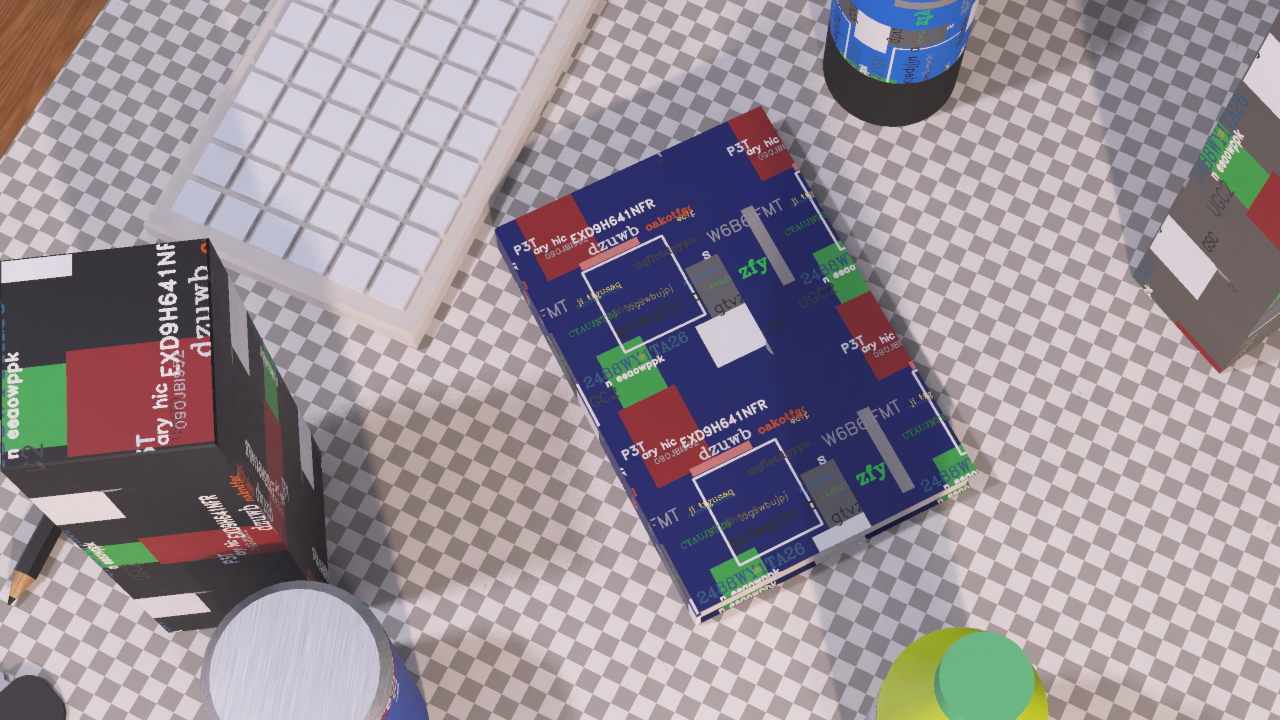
Which of the box @ column 157, row 427 and the book @ column 732, row 363 is at the front, depth-wise?
the box
Is it the case that point column 241, row 680 lies farther from the camera than point column 621, row 221?
no
Find the depth of point column 873, row 456. Give it in centimeters.
roughly 81.6 centimetres
